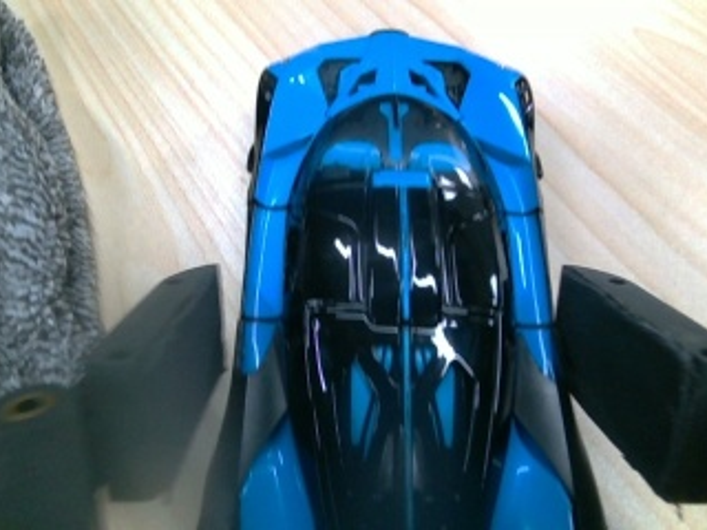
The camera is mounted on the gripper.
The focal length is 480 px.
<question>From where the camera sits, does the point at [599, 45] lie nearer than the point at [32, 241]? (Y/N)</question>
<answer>N</answer>
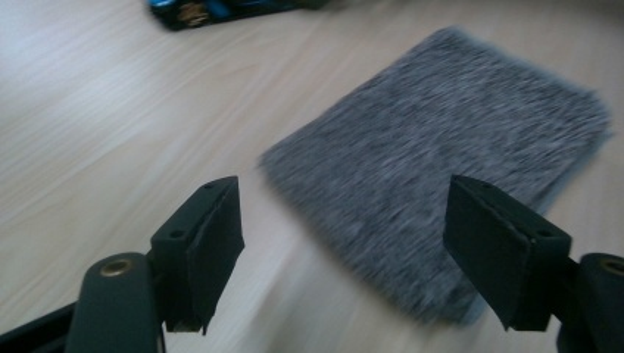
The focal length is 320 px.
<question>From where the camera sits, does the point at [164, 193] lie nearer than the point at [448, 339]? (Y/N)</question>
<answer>N</answer>
